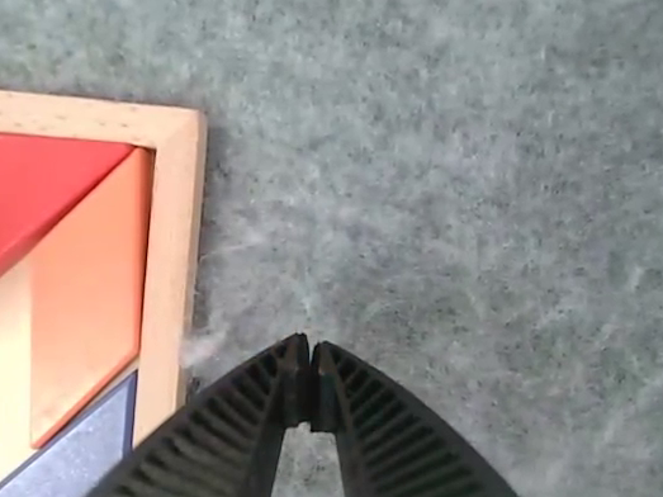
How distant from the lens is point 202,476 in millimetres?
87

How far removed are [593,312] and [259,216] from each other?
0.291ft

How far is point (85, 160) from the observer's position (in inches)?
5.37

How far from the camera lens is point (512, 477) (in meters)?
0.143

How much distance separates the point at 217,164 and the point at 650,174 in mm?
111

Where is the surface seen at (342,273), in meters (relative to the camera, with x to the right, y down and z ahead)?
(0.003, 0.006, 0.144)

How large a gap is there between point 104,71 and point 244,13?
0.038m

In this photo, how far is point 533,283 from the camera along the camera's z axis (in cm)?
14.4

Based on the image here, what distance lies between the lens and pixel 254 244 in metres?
0.145

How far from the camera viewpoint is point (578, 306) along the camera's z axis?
14.4cm

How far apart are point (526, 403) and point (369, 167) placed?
0.072 m

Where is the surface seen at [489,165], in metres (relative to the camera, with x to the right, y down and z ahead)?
(0.040, -0.021, 0.145)

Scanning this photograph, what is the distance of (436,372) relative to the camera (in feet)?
0.472

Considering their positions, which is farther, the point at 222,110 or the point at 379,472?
the point at 222,110

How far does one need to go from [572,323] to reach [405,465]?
2.95 inches

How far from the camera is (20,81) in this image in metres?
0.147

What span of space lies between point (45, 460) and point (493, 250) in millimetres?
120

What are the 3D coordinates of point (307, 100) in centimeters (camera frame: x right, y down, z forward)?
(-0.6, -3.7, 14.6)

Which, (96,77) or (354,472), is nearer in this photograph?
(354,472)

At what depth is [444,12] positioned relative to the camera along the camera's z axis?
14.6 cm
